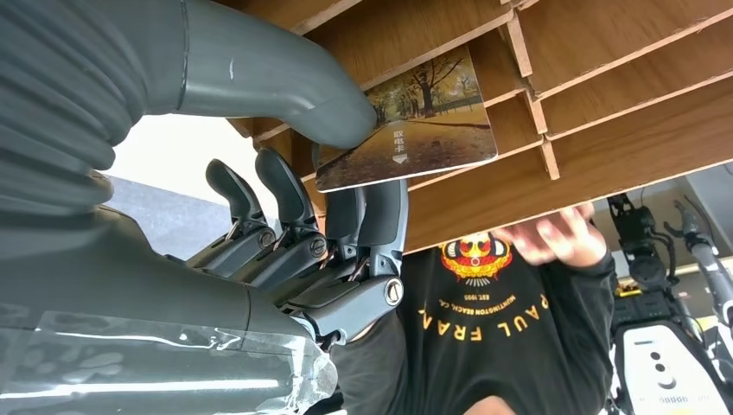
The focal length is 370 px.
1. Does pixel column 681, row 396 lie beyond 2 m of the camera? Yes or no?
no
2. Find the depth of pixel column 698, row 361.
1.37 m
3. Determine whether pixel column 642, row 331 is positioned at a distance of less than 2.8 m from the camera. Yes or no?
yes
